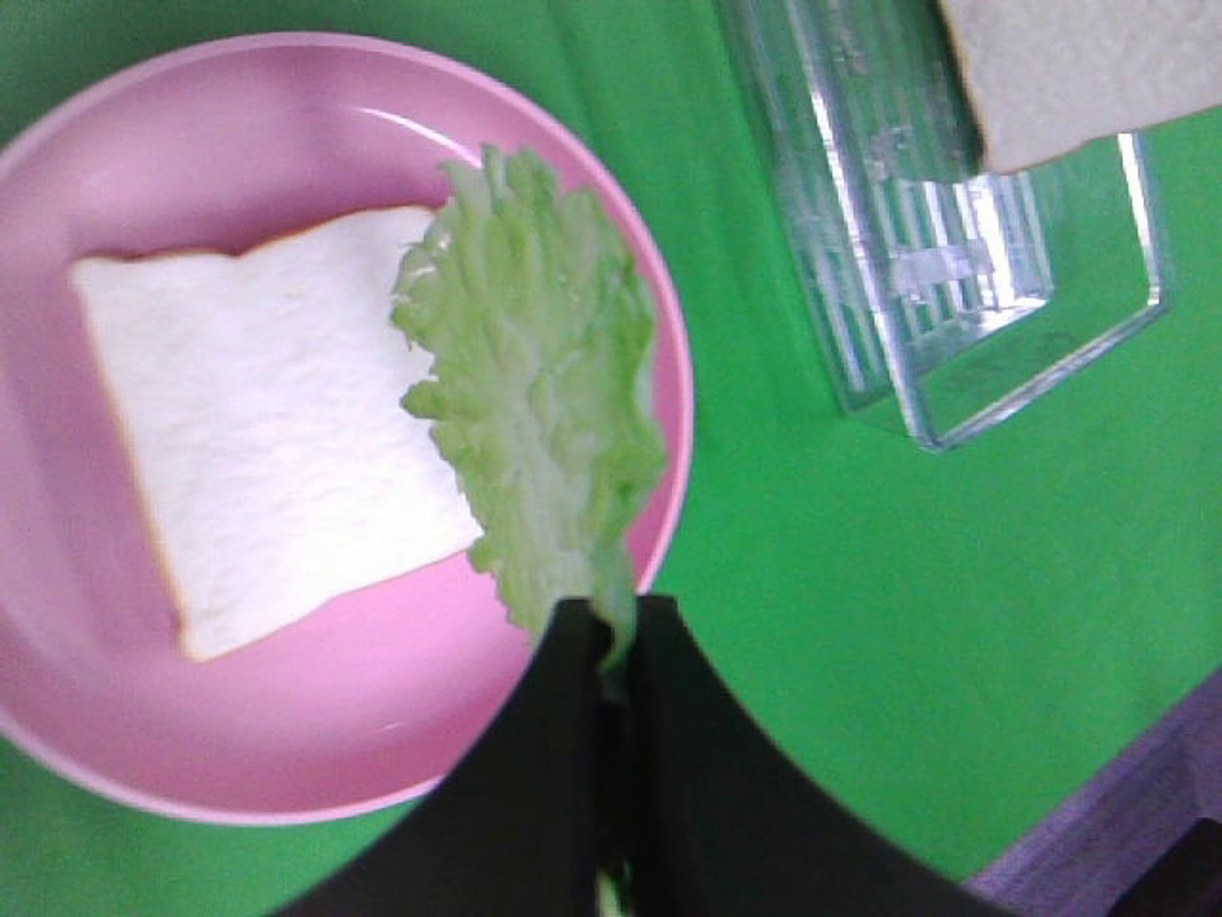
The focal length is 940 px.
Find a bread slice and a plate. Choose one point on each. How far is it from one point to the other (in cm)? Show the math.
Bread slice: pixel (270, 430), depth: about 24.6 cm
Plate: pixel (193, 115), depth: about 24.5 cm
Offset in the image plane: about 8.3 cm
Depth offset = 24.6 - 24.5 = 0.1 cm
Total distance = sqrt(offset in the image plane^2 + depth offset^2) = sqrt(8.3^2 + 0.1^2) = 8.3 cm
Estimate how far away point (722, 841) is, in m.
0.068
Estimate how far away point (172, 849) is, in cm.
27.3
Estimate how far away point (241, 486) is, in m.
0.245
